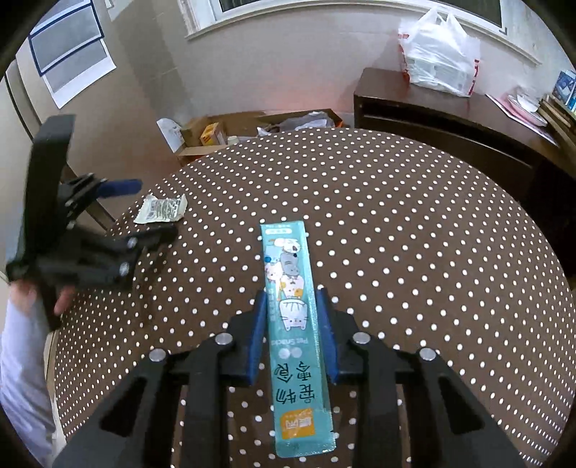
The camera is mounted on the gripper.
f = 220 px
**Pick the farther one: the surface at x=250, y=105 or the surface at x=341, y=199.**
surface at x=250, y=105

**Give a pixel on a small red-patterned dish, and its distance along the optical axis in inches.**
Can't see any small red-patterned dish

**Give me the range from the camera to the surface at x=227, y=353. Measure in inches.**
2.7

**Depth difference? the surface at x=400, y=67 vs. the round table at x=414, y=252. Measure in inches.**
17.7

**Point to the teal pet-snack packet, then give the depth in inches.**
x=293, y=324, 4.5in

**Give the pixel coordinates of the dark wooden sideboard.**
x=450, y=119

